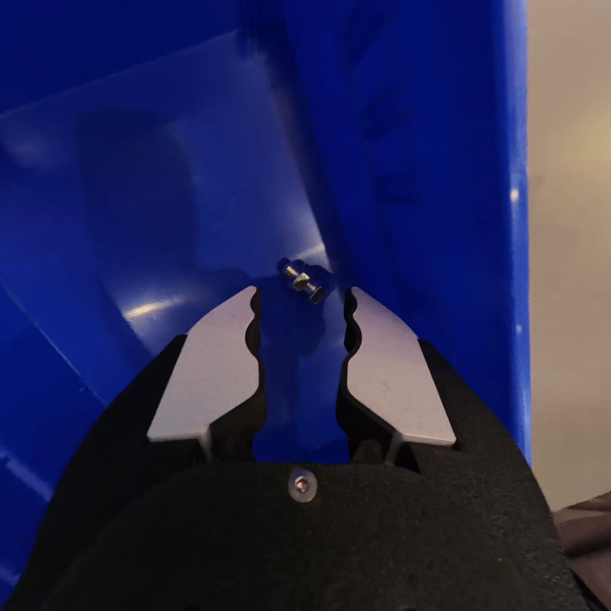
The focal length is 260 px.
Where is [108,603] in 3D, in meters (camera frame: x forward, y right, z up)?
(0.036, -0.028, -0.042)

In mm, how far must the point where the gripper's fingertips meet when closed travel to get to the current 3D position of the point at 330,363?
68

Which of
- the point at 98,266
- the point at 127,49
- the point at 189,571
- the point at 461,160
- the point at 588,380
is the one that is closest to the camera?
the point at 189,571

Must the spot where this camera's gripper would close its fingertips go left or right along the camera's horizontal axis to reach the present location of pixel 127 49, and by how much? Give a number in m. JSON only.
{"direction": "left", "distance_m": 0.074}

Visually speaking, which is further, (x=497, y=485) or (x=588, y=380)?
(x=588, y=380)

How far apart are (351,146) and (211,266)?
96mm

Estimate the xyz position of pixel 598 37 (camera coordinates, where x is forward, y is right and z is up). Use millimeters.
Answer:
(140, 160, 146)

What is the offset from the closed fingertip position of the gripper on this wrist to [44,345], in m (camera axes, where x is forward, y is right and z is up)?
(0.002, -0.148, -0.031)

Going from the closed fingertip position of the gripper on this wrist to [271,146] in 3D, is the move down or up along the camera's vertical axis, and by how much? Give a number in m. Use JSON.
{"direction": "up", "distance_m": 0.076}

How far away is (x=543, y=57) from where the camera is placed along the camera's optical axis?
5.48 inches

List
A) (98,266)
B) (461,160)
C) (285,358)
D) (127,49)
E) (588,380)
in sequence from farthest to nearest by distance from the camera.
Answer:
1. (588,380)
2. (285,358)
3. (98,266)
4. (127,49)
5. (461,160)

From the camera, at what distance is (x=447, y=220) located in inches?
3.00

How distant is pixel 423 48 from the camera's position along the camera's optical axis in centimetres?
6.1

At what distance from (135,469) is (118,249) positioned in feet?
0.41

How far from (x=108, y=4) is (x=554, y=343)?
33.0 cm

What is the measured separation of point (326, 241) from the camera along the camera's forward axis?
0.511 ft

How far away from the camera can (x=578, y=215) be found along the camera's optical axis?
0.575 ft

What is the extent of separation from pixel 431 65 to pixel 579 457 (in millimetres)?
402

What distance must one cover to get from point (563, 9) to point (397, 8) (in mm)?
154

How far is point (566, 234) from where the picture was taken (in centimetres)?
17.9

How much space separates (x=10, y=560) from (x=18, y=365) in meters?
0.08

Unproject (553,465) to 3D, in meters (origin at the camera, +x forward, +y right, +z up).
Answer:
(0.271, 0.262, -0.169)

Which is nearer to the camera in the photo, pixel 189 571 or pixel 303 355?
pixel 189 571

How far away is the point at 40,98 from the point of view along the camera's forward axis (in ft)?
0.38

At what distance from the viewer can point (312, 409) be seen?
0.20 meters

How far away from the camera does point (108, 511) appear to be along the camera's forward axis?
0.05 metres

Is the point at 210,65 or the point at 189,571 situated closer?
the point at 189,571
